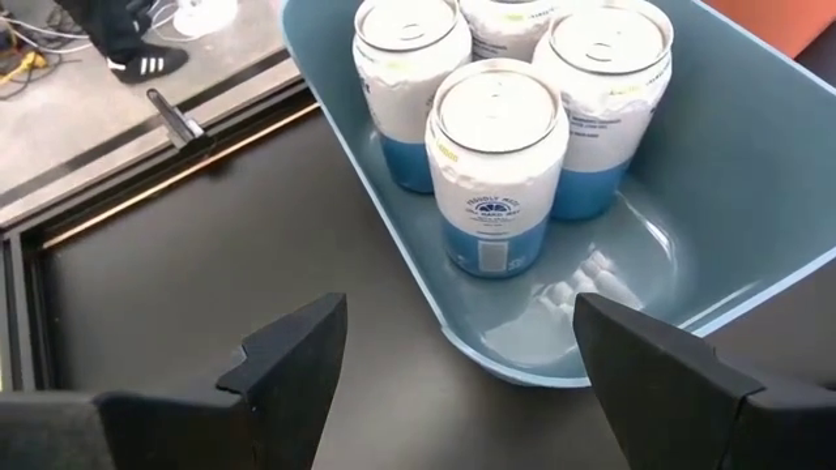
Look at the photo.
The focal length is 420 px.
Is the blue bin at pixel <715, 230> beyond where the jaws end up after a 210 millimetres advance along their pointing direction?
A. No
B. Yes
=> A. No
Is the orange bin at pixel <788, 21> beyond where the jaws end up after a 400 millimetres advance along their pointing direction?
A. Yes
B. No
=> B. No
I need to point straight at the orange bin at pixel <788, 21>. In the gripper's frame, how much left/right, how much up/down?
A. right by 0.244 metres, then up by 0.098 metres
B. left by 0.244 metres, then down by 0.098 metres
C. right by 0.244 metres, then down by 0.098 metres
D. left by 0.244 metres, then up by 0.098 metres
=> A. right by 0.244 metres, then up by 0.098 metres
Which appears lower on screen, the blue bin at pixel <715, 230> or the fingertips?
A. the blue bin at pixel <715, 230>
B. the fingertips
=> B. the fingertips
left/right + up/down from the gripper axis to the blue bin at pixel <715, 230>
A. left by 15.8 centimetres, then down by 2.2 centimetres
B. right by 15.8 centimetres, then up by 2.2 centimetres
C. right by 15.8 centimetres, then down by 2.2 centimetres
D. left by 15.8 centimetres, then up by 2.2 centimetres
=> C. right by 15.8 centimetres, then down by 2.2 centimetres
